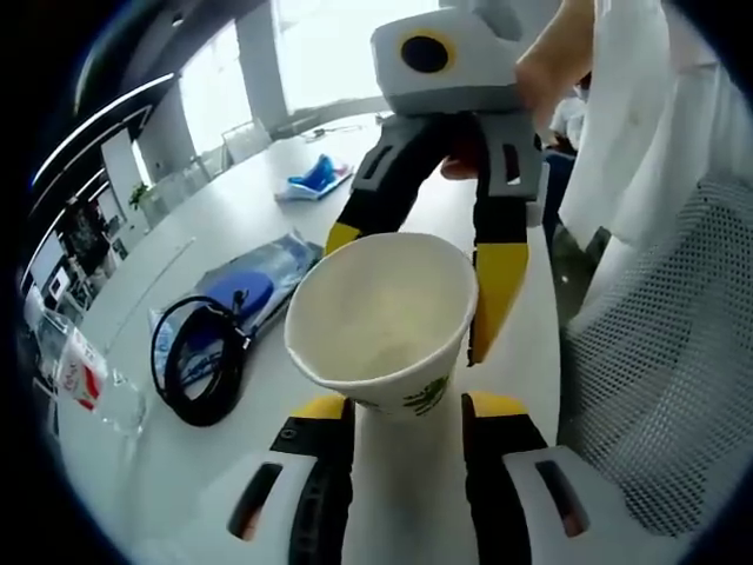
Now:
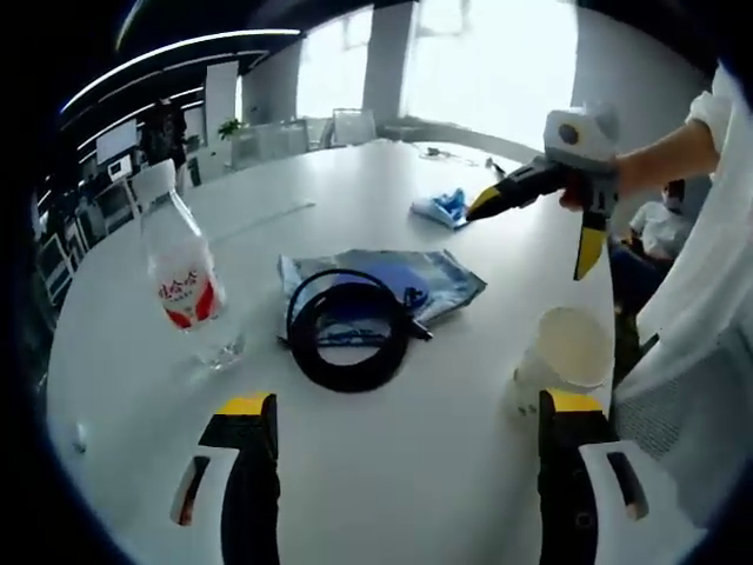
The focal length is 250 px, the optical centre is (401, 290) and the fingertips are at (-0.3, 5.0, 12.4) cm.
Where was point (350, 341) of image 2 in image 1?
[203, 372]
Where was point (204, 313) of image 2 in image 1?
[95, 392]
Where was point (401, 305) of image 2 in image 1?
[227, 316]
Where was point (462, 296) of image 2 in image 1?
[300, 274]
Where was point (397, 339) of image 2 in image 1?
[228, 354]
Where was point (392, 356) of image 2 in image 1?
[232, 373]
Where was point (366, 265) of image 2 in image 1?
[215, 283]
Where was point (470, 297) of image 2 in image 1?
[307, 271]
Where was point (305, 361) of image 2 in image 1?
[177, 405]
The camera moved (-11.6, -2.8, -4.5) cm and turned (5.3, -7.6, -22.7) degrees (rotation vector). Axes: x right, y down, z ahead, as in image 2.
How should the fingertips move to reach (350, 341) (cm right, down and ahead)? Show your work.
In image 1: (203, 372)
Lens distortion: too large to triangulate
Depth by eye ≈ 21.8 cm
Right of the camera ≈ -4.6 cm
Down from the camera ≈ 4.6 cm
From the fingertips = (right, down, depth) - fingertips = (-4.6, 4.6, 21.8) - (-0.3, 5.0, 12.4) = (-4.3, -0.4, 9.4) cm
Would closing now pinch that exact spot? no
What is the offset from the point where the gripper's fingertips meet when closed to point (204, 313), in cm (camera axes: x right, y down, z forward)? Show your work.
In image 1: (95, 392)
Lens distortion: too large to triangulate
Depth by eye ≈ 13.7 cm
Right of the camera ≈ -14.1 cm
Down from the camera ≈ 1.6 cm
From the fingertips = (right, down, depth) - fingertips = (-14.1, 1.6, 13.7) - (-0.3, 5.0, 12.4) = (-13.8, -3.4, 1.3) cm
Would closing now pinch that exact spot? no
